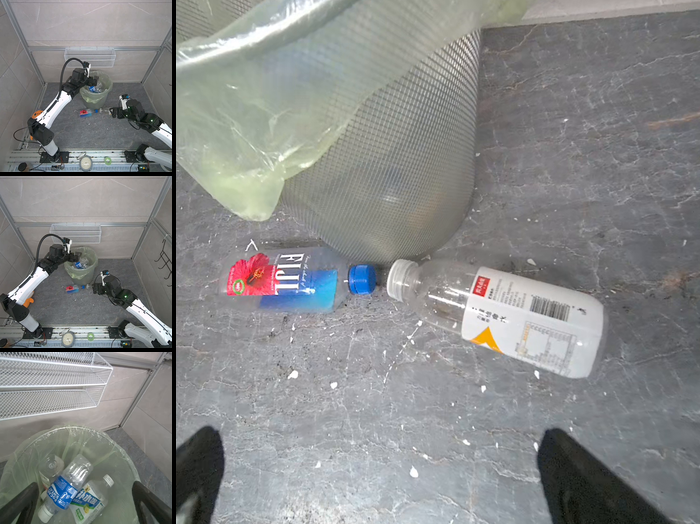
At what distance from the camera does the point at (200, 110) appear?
132 mm
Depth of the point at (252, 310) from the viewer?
384 mm
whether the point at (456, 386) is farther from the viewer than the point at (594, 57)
no
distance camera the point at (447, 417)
321 mm
